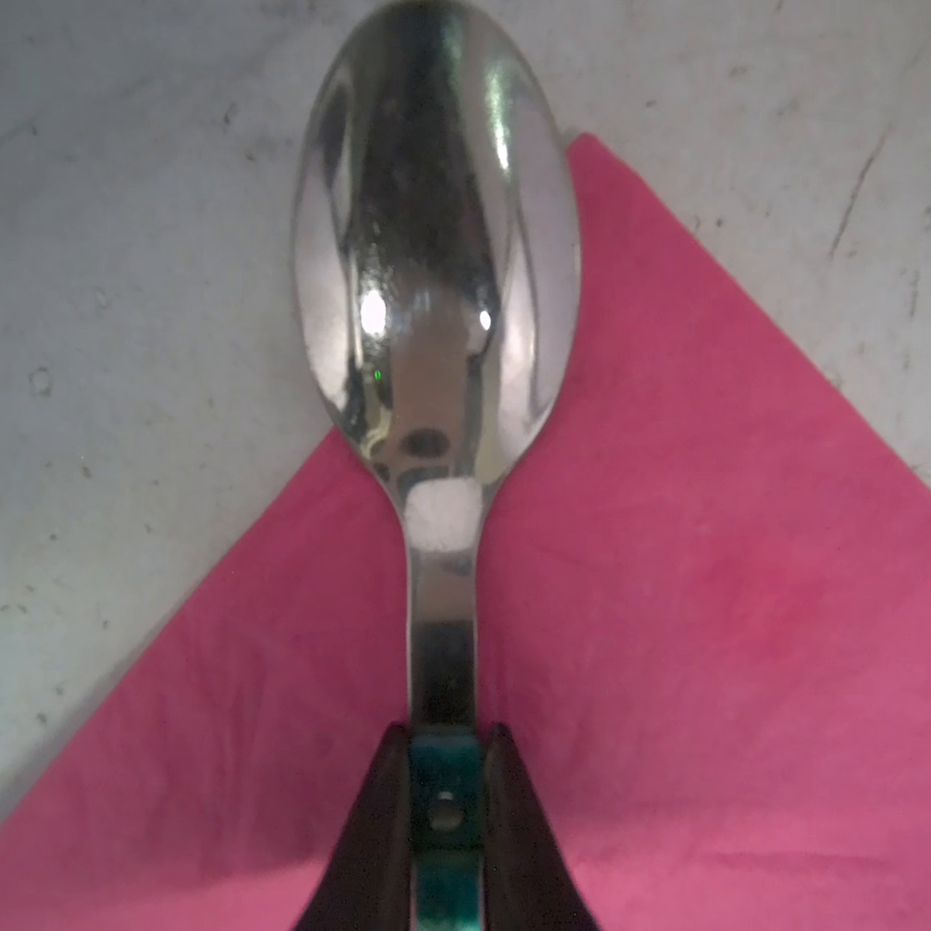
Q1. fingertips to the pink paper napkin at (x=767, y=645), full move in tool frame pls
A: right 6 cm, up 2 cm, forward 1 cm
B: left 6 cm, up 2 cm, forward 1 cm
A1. A: right 6 cm, up 2 cm, forward 1 cm

